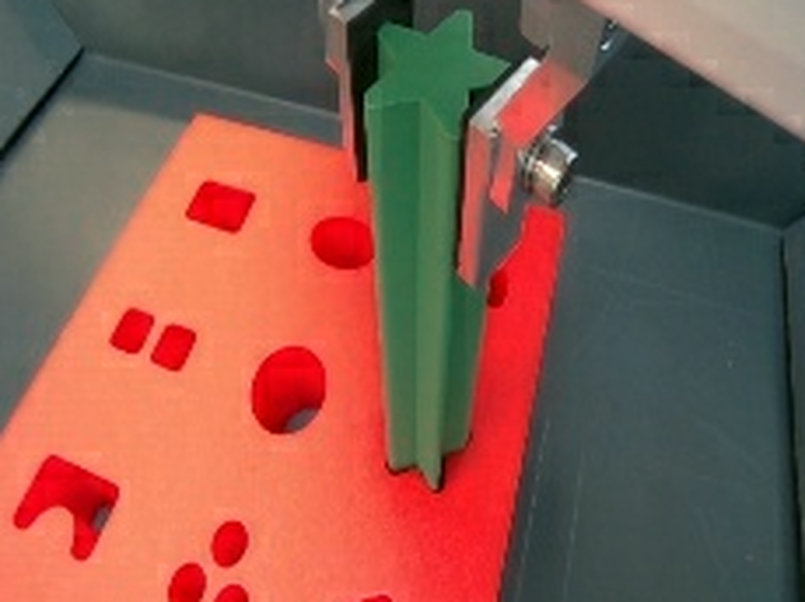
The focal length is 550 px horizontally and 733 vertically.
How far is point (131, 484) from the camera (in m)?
0.240
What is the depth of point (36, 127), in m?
0.421
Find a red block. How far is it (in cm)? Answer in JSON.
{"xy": [257, 526], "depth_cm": 23.0}
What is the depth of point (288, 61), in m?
0.404
